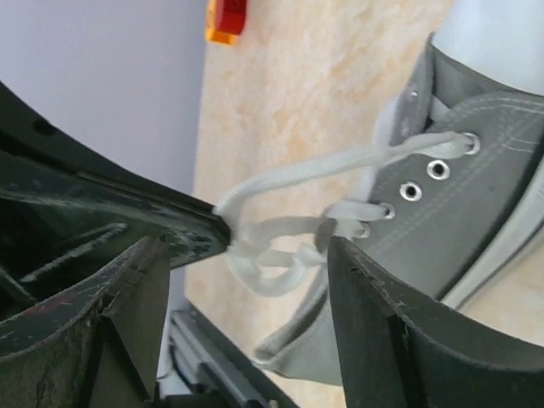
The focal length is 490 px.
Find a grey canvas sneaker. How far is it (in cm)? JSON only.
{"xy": [481, 159], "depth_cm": 19.1}
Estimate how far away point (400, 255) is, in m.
0.226
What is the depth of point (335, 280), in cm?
13.7
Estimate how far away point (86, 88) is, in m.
0.768
